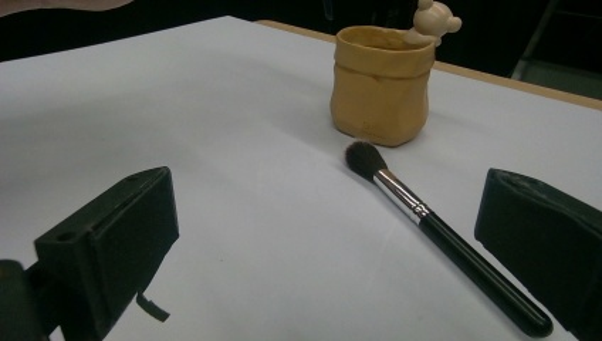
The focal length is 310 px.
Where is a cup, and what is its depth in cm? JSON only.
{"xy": [379, 100], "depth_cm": 23.4}
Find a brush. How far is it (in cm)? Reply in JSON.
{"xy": [367, 164], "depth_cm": 21.9}
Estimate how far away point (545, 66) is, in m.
1.34
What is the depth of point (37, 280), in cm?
5.3
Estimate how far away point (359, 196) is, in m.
0.21
